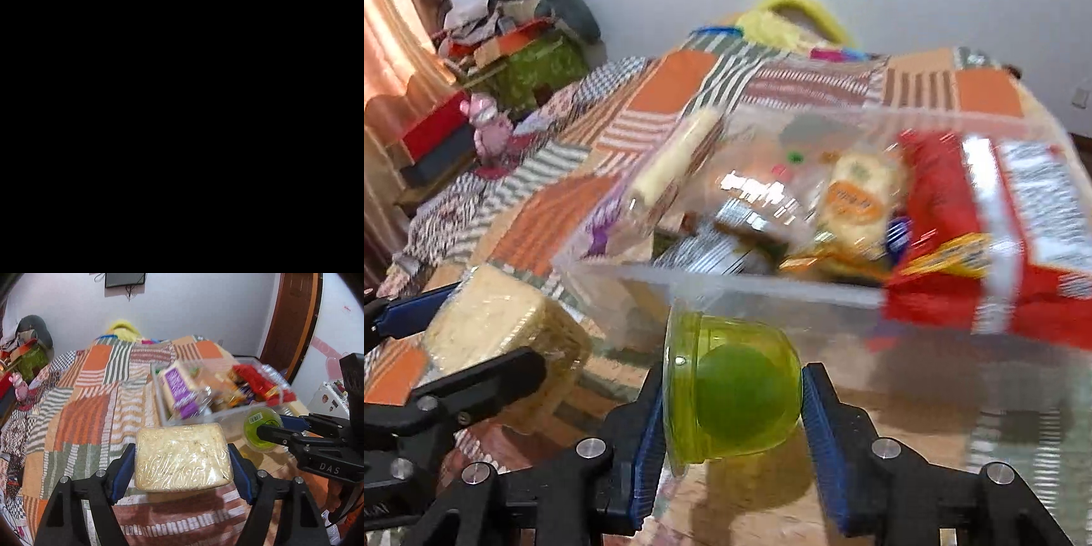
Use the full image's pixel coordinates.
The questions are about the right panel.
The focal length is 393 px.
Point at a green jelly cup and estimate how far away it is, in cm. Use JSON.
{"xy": [734, 386], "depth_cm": 8.9}
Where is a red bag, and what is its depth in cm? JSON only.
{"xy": [1019, 234], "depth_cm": 10.1}
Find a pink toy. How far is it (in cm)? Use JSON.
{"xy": [489, 133], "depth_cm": 89.4}
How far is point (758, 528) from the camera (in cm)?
13.4
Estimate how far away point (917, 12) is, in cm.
106.9
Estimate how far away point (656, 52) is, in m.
1.49
